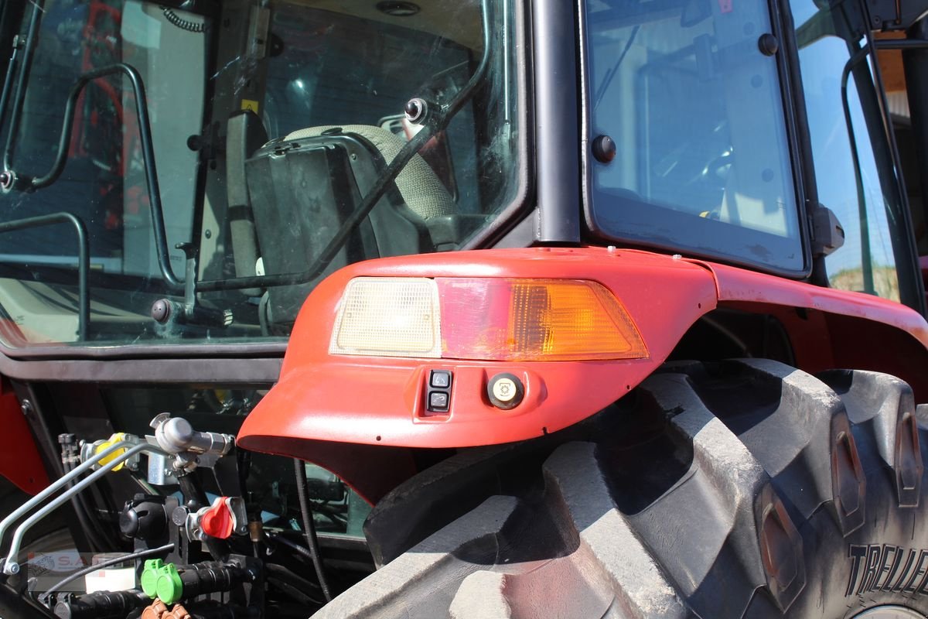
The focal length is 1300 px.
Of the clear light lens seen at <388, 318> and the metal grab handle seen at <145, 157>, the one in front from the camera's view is the clear light lens.
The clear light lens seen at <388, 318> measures 0.09 meters across.
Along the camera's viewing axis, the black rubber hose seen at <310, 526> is 1.35 meters out.
